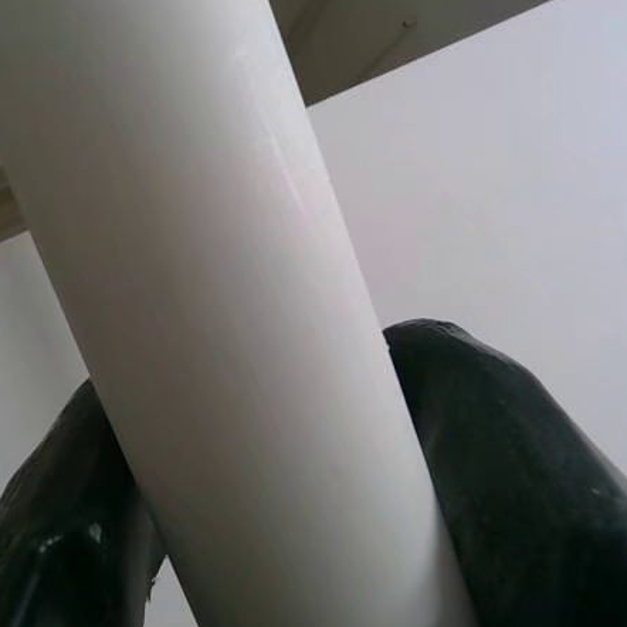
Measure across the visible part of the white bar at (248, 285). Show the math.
Physical size ≈ 3.2 cm
Edges: (81, 345), (351, 250)
Size in pixels = √((351 - 81)² + (345 - 250)²) = 286 px
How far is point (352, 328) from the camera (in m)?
0.062
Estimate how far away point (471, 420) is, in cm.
6.4
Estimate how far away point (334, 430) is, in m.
0.059
